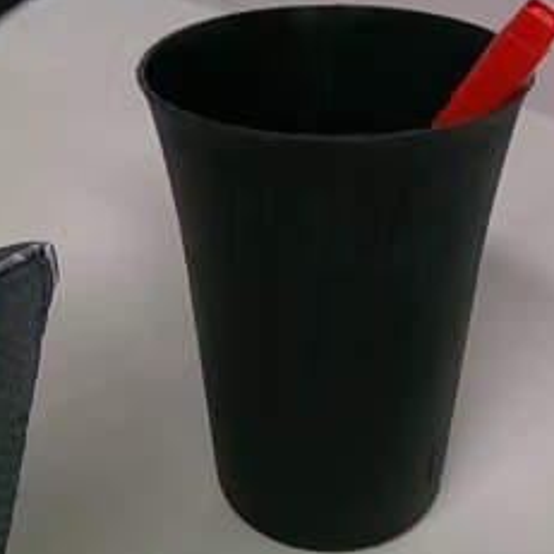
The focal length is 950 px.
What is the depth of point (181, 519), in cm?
24.1
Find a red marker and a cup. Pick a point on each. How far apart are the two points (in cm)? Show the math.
Red marker: at (504, 63), depth ≈ 18.1 cm
Cup: at (336, 274), depth ≈ 18.0 cm
Offset in the image plane ≈ 5.1 cm
Depth offset = 18.1 − 18.0 = 0.1 cm
Straight-line distance = √(offset in the image plane² + depth offset²) = √(5.1² + 0.1²) = 5.1 cm
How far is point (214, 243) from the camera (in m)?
0.190
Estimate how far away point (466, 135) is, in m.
0.169
